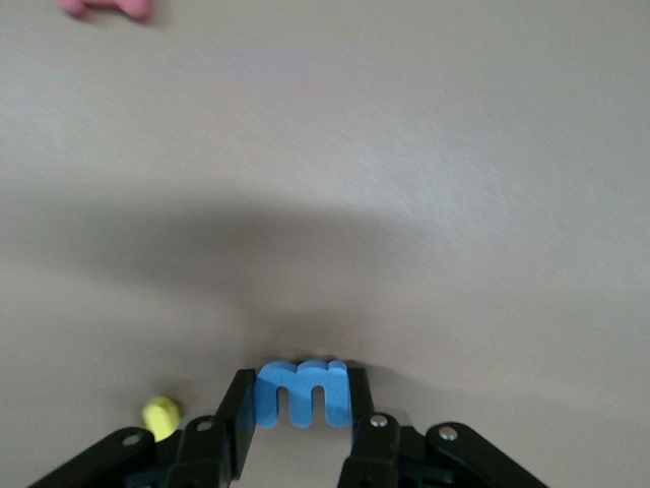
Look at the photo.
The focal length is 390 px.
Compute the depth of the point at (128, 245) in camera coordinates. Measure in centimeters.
Estimated at 15.2 cm.
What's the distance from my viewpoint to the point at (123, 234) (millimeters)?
The camera is 151 mm from the point at (123, 234).
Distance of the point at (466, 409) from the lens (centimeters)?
Roughly 16.1 cm.
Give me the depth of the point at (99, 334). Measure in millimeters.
Its depth is about 155 mm.
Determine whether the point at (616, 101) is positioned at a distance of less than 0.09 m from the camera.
no
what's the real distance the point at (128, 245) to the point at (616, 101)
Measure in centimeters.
~19.7 cm
